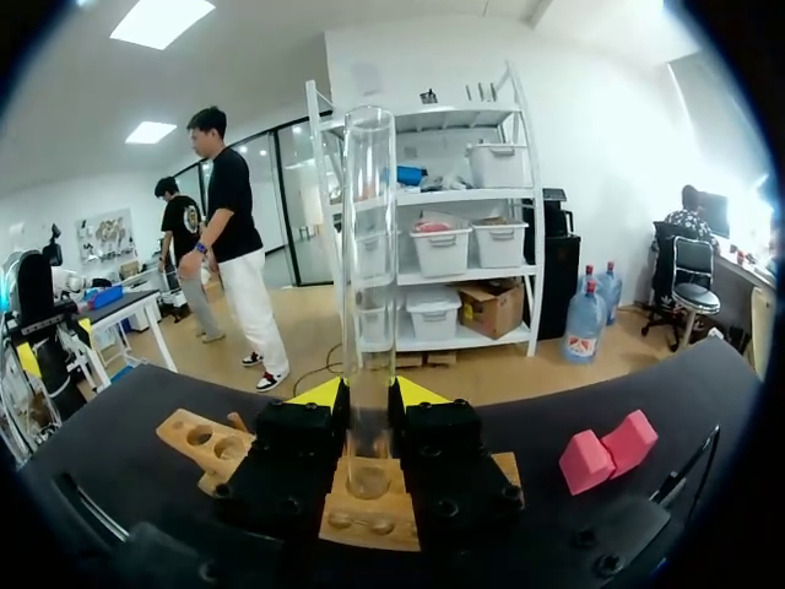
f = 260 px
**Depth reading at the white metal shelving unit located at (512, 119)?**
52.8 inches.

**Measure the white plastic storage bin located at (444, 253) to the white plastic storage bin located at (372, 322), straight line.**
46.9 inches.

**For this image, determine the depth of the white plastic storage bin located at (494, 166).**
43.3 inches.

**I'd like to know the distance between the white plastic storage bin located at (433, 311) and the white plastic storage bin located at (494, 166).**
33.1 inches.

